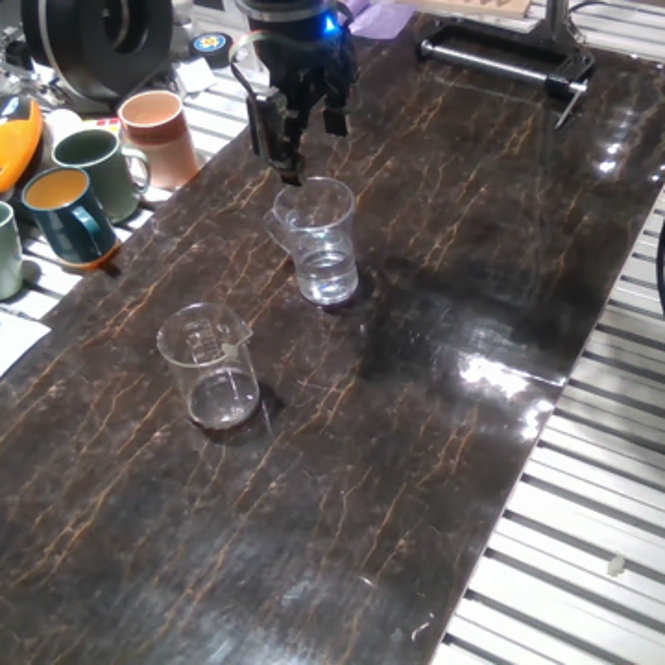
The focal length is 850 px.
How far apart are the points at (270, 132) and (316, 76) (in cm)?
7.7
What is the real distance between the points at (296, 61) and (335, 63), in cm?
11.7
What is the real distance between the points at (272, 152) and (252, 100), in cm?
4.8
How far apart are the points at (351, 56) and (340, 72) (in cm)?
2.7
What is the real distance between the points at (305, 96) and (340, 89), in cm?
6.2
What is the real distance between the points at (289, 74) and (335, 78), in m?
0.068
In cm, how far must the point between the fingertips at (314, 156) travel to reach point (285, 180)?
5.6
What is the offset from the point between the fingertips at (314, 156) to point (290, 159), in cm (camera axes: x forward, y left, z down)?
-5.3, 1.5, 1.4
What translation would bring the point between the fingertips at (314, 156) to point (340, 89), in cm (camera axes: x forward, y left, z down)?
-3.0, -2.9, -5.7
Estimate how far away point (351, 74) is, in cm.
82.7
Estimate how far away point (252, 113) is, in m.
0.733
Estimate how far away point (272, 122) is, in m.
0.731
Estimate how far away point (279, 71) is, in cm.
72.8
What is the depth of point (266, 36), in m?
0.708
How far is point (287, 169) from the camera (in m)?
0.786
